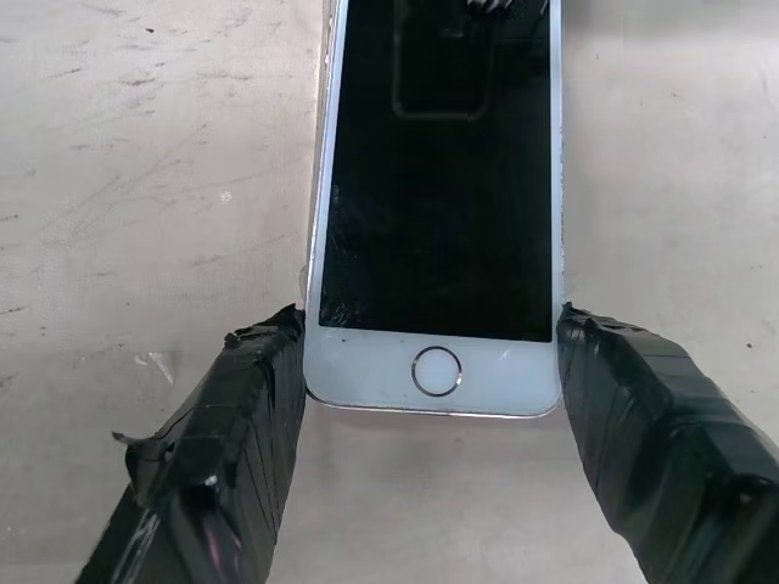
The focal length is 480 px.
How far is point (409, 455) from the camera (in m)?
0.109
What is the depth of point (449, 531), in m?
0.106
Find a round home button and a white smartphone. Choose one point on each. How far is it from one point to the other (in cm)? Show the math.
Round home button: at (436, 368), depth: about 9.8 cm
White smartphone: at (433, 295), depth: about 10.0 cm
Difference in the image plane: about 1.5 cm
Depth difference = 10.0 - 9.8 = 0.2 cm
Distance = sqrt(difference in the image plane^2 + depth difference^2) = sqrt(1.5^2 + 0.2^2) = 1.5 cm
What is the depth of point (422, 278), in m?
0.101
